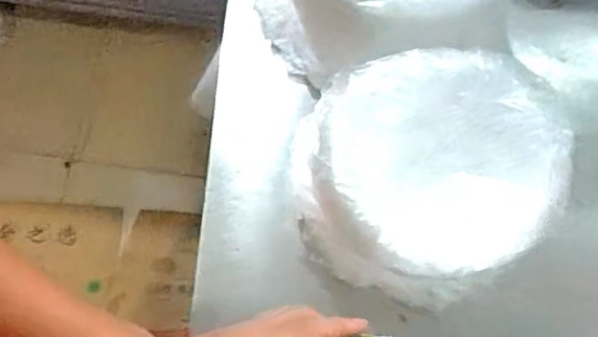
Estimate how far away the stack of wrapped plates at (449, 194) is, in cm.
49.9
